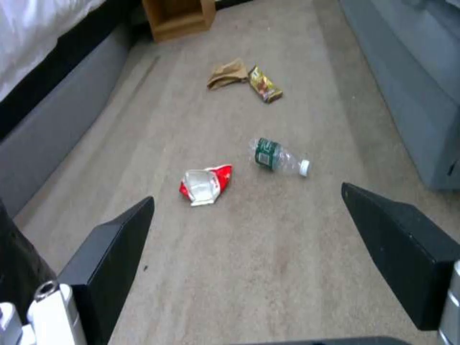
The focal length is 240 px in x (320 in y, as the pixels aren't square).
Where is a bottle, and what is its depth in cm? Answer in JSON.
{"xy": [270, 155], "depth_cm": 65.8}
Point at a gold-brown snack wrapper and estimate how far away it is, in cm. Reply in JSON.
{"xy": [259, 82], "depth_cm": 98.3}
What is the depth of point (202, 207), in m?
0.68
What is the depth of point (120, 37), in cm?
153.9
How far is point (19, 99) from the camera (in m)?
0.84
